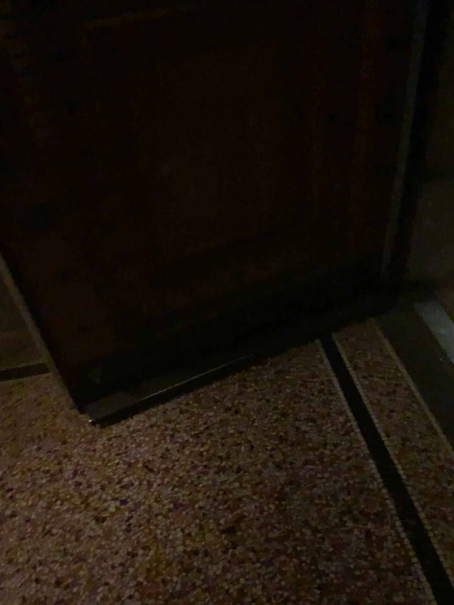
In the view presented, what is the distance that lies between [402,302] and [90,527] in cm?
138

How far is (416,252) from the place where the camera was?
2029mm

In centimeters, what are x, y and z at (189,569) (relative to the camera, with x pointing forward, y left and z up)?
(131, 10, -71)

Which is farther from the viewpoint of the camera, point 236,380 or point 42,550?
point 236,380

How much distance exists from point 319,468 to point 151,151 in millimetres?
1018

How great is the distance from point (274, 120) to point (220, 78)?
0.21 metres

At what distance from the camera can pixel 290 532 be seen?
135cm

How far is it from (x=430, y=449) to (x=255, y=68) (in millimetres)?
1186

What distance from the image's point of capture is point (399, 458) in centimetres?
149

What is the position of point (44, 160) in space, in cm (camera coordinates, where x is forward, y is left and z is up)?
(114, 41, 31)

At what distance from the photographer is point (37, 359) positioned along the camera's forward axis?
1.94 m

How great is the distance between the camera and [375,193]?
67.4 inches

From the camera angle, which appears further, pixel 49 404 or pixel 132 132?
pixel 49 404

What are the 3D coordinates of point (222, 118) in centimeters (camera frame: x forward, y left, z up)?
(131, 1, 46)

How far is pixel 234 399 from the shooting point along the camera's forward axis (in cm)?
172

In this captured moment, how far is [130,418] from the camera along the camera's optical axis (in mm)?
1691

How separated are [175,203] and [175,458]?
78 centimetres

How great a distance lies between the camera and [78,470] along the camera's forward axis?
5.10ft

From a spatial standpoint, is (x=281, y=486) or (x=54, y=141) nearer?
(x=54, y=141)

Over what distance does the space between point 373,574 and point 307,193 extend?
108 centimetres

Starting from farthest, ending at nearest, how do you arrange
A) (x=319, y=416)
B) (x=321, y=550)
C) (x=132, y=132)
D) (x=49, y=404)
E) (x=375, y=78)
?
(x=49, y=404) > (x=319, y=416) > (x=375, y=78) > (x=321, y=550) > (x=132, y=132)

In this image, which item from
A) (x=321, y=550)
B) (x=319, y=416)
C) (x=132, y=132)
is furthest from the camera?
(x=319, y=416)

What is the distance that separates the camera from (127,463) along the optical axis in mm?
1559
